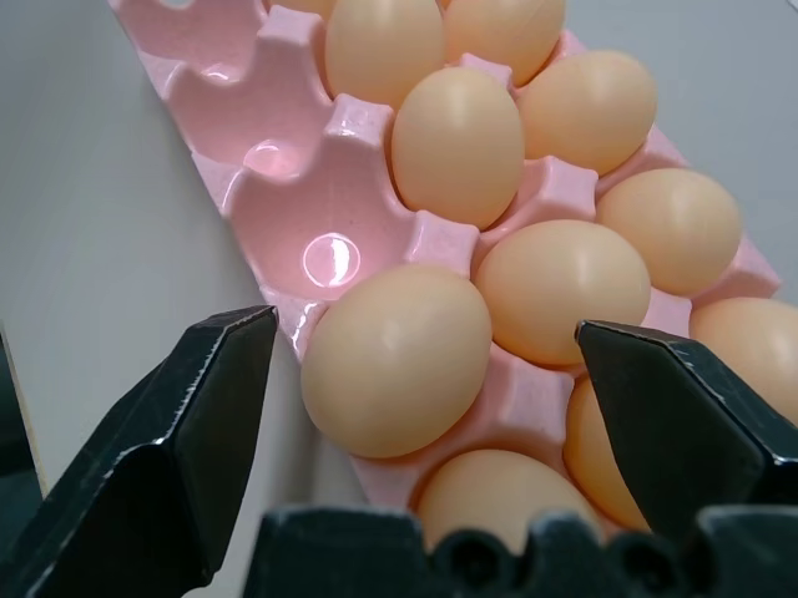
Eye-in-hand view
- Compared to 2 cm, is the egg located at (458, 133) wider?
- Yes.
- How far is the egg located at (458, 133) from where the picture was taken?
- 13.4 cm.
